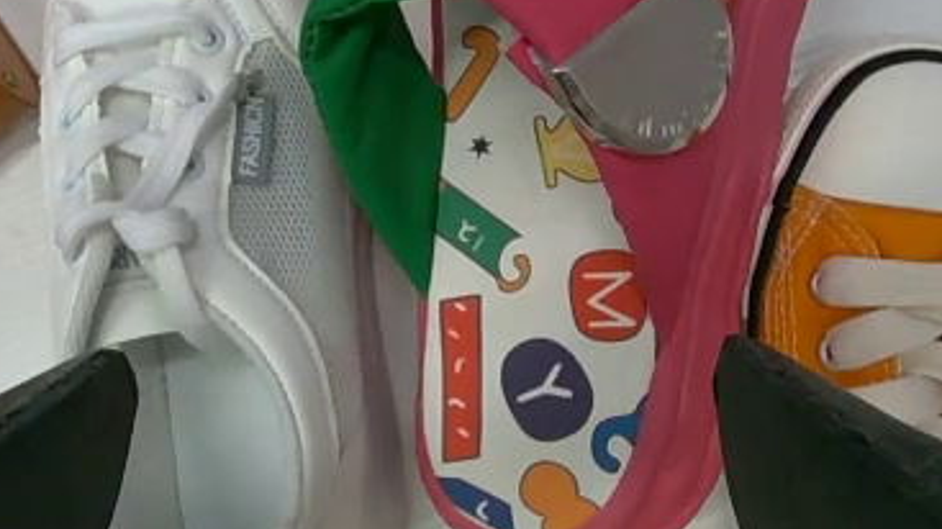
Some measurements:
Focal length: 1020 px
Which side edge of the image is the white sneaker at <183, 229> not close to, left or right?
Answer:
right
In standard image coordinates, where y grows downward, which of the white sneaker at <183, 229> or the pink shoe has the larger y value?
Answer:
the white sneaker
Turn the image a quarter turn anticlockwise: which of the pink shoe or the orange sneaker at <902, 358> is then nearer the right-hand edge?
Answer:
the orange sneaker
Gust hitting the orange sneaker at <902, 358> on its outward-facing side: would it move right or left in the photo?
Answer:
left
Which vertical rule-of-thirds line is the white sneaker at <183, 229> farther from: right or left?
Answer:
right
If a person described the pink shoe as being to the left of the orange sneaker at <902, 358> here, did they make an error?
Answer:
no
